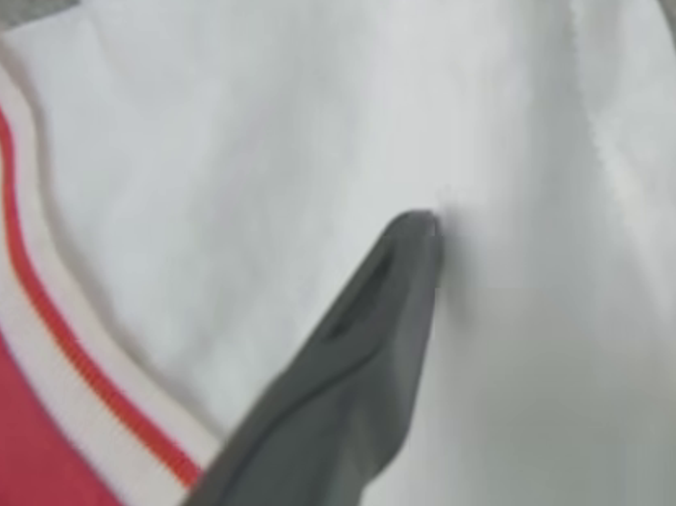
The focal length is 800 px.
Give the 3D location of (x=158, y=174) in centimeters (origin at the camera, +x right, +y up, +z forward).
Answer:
(-2.6, 1.2, 13.2)

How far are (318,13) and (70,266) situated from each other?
5.2 cm

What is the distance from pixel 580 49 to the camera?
112 mm

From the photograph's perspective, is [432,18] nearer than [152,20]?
Yes

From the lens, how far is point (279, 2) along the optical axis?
13.1 cm

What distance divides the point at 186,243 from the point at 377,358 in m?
0.050

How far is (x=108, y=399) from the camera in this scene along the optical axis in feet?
0.417

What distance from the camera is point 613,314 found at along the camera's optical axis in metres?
0.107

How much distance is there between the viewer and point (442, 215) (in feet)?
0.374

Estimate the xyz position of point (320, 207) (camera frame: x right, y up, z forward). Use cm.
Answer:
(-0.2, 0.7, 12.5)

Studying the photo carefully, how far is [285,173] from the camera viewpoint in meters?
0.126

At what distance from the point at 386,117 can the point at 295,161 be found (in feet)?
0.050

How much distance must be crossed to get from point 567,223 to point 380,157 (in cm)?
3.1

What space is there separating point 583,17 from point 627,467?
0.066 meters

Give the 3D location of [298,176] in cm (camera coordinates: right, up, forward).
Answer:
(-0.5, 1.2, 12.6)

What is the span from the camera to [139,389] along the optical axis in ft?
0.413

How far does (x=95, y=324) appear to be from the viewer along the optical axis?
12.9 cm

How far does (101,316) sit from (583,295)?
0.070 meters

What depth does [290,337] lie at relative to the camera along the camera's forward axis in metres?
0.123
